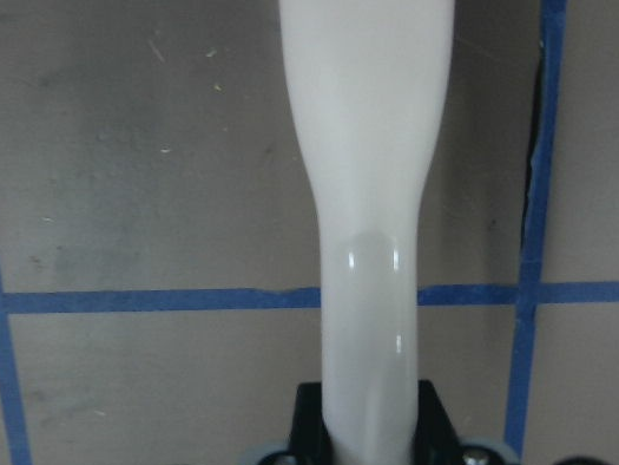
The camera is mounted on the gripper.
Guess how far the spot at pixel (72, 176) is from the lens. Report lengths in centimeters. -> 23.0 cm
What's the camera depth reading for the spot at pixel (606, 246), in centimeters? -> 23.6 cm
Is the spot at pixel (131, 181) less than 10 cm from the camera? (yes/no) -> no
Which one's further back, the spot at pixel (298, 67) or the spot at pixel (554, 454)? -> the spot at pixel (554, 454)
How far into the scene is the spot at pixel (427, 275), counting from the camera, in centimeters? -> 24.1 cm
